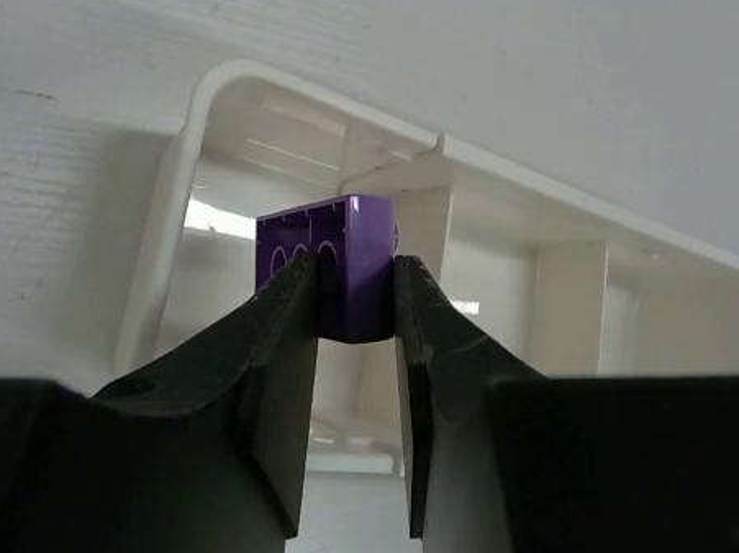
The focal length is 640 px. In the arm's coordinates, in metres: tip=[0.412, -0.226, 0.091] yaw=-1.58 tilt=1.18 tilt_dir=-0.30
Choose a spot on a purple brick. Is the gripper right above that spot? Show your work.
Purple brick: pixel (349, 231)
Spot straight below the gripper: (366, 268)
Error right in the picture ≈ -0.009 m
Error up in the picture ≈ 0.008 m
Picture right, in the arm's axes = (cos(yaw), sin(yaw)) = (cos(-1.58), sin(-1.58)) = (-0.009, -1.000)
Picture up, in the arm's axes = (-sin(yaw), cos(yaw)) = (1.000, -0.009)
Move = error right * picture right + error up * picture up = -0.009 * (-0.009, -1.000) + 0.008 * (1.000, -0.009) = (0.008, 0.009) m
New position = tip + move = (0.412, -0.226) + (0.008, 0.009) = (0.420, -0.217) m
Length of the move = sqrt(0.008^2 + 0.009^2) = 0.012 m
Lined up (within 0.02 m)? 0.012 < 0.02, so yes
